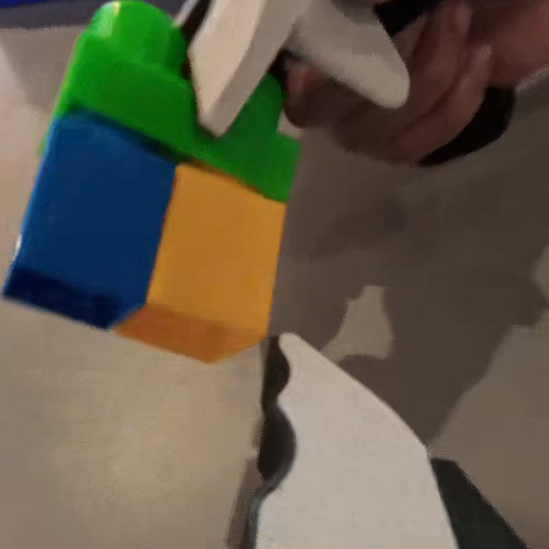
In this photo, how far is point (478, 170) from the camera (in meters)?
0.311

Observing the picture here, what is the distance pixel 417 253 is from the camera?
0.944ft

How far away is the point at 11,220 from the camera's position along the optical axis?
0.327 meters

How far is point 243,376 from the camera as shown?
0.260m

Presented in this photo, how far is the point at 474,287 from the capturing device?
27.6 cm

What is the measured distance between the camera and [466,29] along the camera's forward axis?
23.1 cm

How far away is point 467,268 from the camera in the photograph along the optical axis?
11.09 inches

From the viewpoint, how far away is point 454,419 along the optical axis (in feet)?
0.799
